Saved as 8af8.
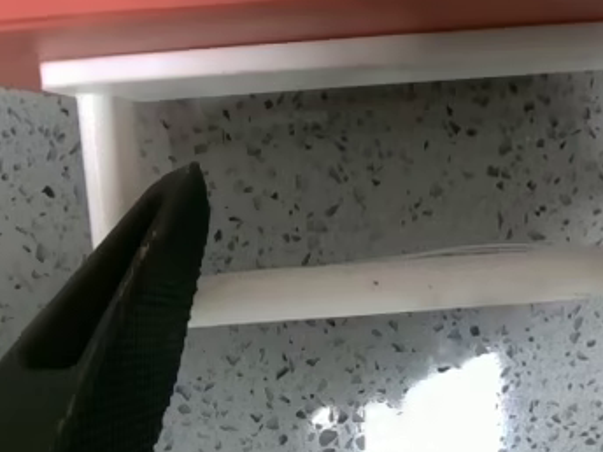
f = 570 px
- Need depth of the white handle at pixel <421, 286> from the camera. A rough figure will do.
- 114 mm
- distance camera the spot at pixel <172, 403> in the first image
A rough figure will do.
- 169 mm
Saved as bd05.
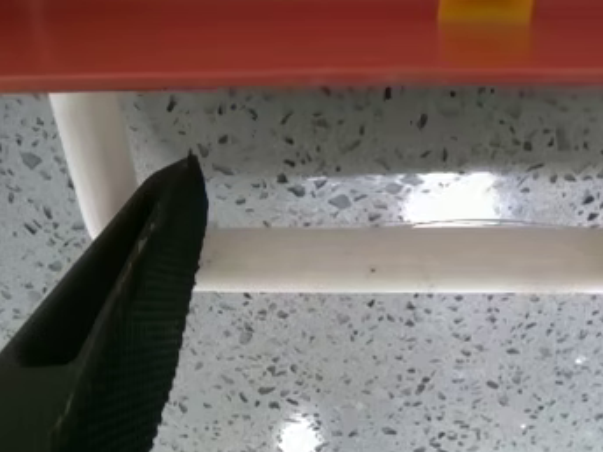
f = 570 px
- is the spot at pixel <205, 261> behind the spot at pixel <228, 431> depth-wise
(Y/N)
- N
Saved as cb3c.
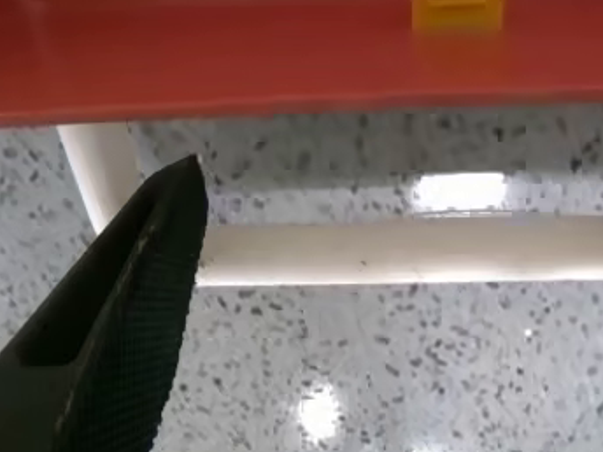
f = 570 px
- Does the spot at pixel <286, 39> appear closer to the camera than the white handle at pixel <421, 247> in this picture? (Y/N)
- Y
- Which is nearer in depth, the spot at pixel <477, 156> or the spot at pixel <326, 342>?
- the spot at pixel <477, 156>
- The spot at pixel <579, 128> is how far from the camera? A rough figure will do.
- 131 mm
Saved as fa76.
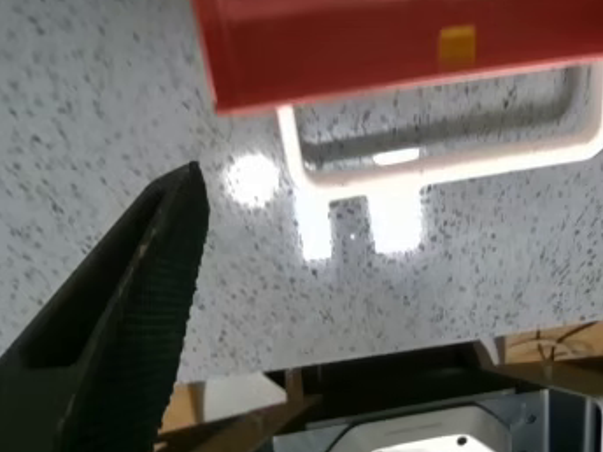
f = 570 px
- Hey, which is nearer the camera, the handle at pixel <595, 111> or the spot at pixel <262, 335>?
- the handle at pixel <595, 111>
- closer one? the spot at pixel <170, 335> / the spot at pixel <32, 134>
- the spot at pixel <170, 335>
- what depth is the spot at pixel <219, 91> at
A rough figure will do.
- 209 mm
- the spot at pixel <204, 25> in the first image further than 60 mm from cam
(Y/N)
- Y
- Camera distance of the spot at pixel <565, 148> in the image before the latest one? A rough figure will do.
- 135 mm
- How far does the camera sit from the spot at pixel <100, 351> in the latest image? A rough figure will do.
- 78 mm
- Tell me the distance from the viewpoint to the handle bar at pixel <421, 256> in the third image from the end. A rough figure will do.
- 119 mm
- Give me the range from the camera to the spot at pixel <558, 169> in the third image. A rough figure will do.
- 138 mm
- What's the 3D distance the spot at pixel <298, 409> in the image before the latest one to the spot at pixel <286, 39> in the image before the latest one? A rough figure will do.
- 134 mm
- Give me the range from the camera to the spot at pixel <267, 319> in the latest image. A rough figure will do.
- 308 mm
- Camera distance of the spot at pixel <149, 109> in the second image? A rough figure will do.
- 144 mm
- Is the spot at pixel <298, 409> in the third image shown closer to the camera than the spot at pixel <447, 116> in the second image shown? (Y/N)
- N
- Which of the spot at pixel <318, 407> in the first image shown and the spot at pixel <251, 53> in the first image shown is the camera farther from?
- the spot at pixel <318, 407> in the first image shown
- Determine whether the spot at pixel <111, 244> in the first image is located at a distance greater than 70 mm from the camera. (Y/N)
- Y
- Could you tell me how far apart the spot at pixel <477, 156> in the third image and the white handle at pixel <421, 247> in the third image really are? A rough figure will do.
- 29 mm
